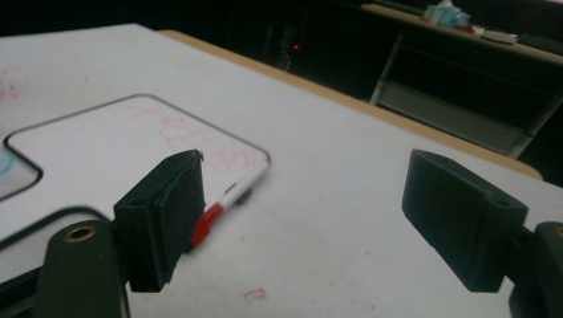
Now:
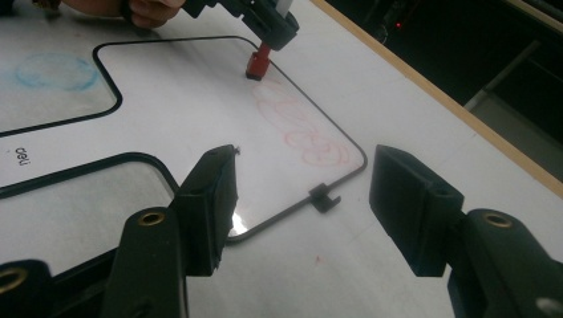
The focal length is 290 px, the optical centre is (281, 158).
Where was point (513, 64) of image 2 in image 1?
[393, 53]
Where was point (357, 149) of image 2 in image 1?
[260, 150]
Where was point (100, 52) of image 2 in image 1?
[10, 141]
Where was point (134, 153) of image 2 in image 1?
[66, 206]
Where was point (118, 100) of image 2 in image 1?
[40, 172]
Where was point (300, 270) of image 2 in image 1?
[230, 249]
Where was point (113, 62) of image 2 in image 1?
[26, 145]
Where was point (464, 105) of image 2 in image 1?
[371, 96]
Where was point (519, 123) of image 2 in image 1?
[417, 97]
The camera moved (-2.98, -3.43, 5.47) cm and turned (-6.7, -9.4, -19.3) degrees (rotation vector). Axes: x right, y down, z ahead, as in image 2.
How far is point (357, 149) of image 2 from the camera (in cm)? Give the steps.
In image 1: (260, 150)
Lens distortion: small
Without the rotation = (260, 150) rotated by (6.7, 9.4, 19.3) degrees = (316, 118)
Disparity in x = 316 - 357 = -41 px
Pixels from centre = 316 - 281 = 35 px
Depth = (focal length · move right - pixels from centre · move ahead) / disparity = (290 · (-2.98) - 35 · 5.47) / (-41) = (-864.2 - 191.45) / (-41) = -1055.65 / (-41) = 25.7 cm
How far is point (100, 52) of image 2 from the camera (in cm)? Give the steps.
In image 1: (10, 141)
Lens distortion: small
Without the rotation = (10, 141) rotated by (6.7, 9.4, 19.3) degrees = (104, 38)
Disparity in y = 38 - 52 = -14 px
Pixels from centre = 38 - 158 = -120 px
Depth = (focal length · move down - pixels from centre · move ahead) / disparity = (290 · (-3.43) - (-120) · 5.47) / (-14) = (-994.7 - (-656.4)) / (-14) = -338.3 / (-14) = 24.2 cm
